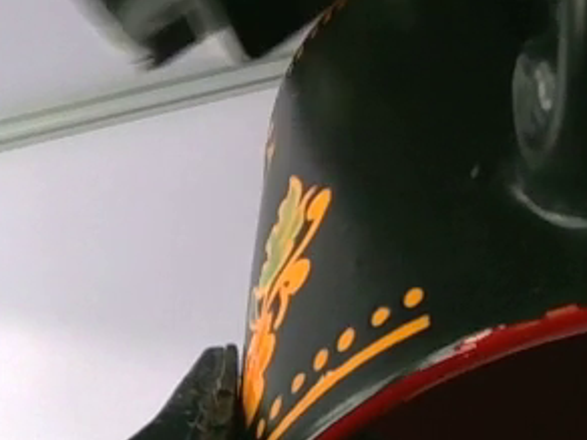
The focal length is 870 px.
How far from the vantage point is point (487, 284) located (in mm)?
89

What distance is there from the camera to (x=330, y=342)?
0.099 meters

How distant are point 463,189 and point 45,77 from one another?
0.835 m

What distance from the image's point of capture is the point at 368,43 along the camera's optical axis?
138mm

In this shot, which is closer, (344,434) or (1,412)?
(344,434)

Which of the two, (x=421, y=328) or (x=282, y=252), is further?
(x=282, y=252)

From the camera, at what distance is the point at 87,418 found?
2.490ft

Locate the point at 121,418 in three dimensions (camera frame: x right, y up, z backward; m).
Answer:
(-0.153, -0.177, -0.758)

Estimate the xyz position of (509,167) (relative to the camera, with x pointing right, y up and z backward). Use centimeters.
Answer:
(2.5, 0.6, -10.0)

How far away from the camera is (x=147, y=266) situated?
82.8cm

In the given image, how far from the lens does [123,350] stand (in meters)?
0.789

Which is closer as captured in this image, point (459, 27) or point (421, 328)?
point (421, 328)

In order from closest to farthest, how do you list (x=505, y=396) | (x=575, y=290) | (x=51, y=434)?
(x=575, y=290) < (x=505, y=396) < (x=51, y=434)

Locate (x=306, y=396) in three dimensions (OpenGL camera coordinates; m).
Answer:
(0.001, -0.020, -0.098)

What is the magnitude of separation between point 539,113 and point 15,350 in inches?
30.45

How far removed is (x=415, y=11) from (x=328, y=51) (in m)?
0.019

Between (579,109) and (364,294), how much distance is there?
0.104 ft

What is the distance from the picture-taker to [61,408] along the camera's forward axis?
766mm

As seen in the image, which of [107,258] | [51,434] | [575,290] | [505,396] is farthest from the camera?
[107,258]

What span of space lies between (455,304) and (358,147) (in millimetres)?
37

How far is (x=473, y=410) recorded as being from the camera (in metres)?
0.158

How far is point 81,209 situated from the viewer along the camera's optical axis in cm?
86.4

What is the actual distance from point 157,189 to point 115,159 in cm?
6.0
